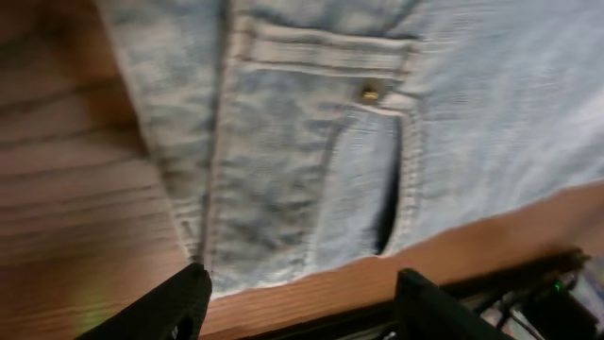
> How far would my fingertips travel in a straight line to get to the denim at (286, 159)? Roughly is fine.
~5 cm
